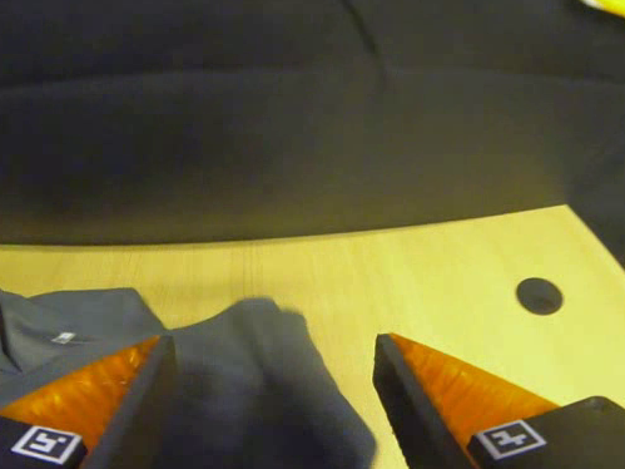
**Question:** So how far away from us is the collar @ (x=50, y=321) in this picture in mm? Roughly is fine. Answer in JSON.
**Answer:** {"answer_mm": 320}

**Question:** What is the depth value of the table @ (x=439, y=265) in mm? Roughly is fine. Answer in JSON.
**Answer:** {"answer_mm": 406}

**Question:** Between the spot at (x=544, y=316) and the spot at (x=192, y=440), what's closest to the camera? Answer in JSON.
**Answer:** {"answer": "spot at (x=192, y=440)"}

